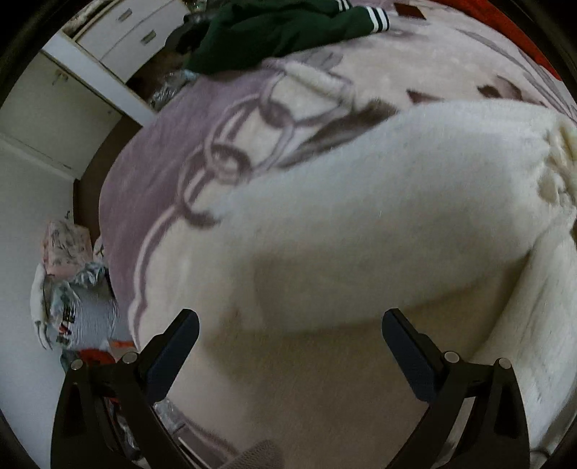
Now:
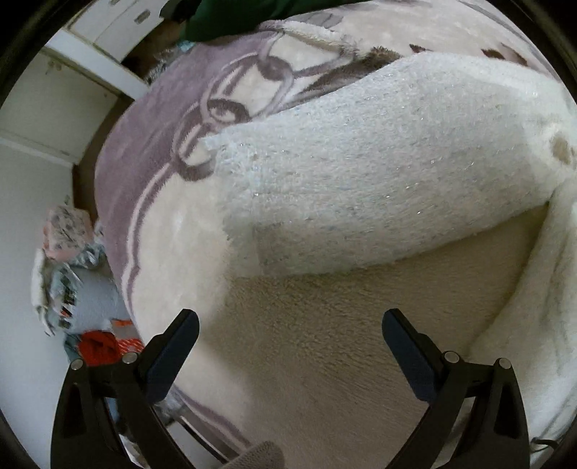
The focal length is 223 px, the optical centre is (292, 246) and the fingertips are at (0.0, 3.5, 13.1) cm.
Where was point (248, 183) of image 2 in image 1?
[250, 239]
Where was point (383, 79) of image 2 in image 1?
[378, 139]
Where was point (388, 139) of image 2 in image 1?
[379, 205]
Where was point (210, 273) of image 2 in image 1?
[216, 318]
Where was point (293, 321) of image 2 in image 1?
[289, 363]
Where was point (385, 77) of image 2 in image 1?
[380, 136]
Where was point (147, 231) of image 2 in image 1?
[154, 270]
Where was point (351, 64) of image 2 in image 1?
[349, 115]
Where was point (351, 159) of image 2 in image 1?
[344, 224]
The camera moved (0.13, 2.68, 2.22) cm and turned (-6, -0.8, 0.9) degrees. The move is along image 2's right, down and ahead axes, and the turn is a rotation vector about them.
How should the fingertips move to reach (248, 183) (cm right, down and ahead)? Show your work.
Same point in image 1: (250, 239)
Lens distortion: too large to triangulate
Estimated depth ≈ 18.5 cm
Right of the camera ≈ -3.8 cm
Down from the camera ≈ -5.5 cm
From the fingertips = (right, down, depth) - fingertips = (-3.8, -5.5, 18.5) - (0.0, 3.5, 13.1) = (-3.8, -9.0, 5.4) cm
If I closed now, would that point be between the fingertips? no
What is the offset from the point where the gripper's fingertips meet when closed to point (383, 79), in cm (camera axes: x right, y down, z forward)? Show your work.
Same point in image 1: (378, 139)
Lens distortion: too large to triangulate
Estimated depth ≈ 13.8 cm
Right of the camera ≈ 7.7 cm
Down from the camera ≈ -14.1 cm
From the fingertips = (right, down, depth) - fingertips = (7.7, -14.1, 13.8) - (0.0, 3.5, 13.1) = (7.7, -17.6, 0.7) cm
If I closed now, would that point be between the fingertips? no
